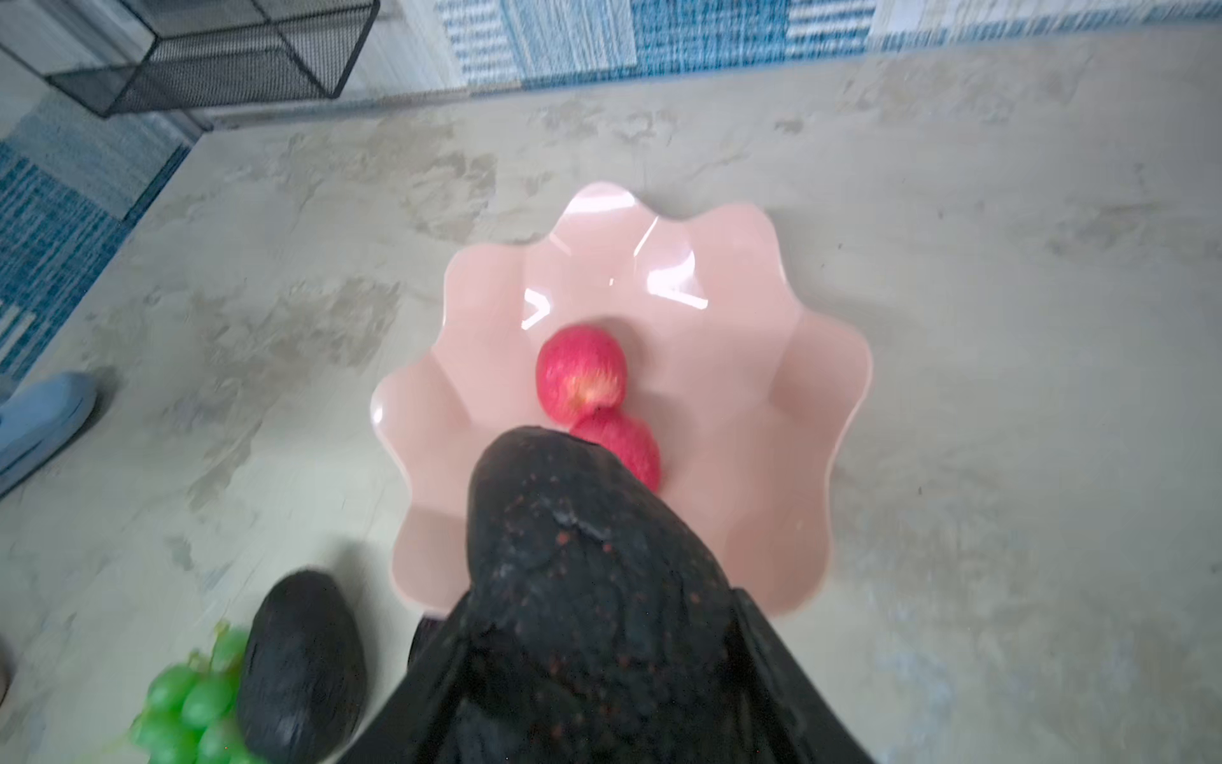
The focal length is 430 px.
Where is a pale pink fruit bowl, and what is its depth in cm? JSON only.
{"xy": [748, 372], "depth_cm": 25.0}
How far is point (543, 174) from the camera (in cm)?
39.3
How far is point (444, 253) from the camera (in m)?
0.380
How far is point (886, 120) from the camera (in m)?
0.332
